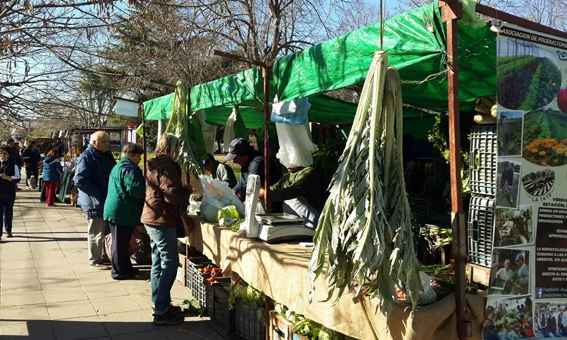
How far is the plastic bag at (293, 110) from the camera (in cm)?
465.2
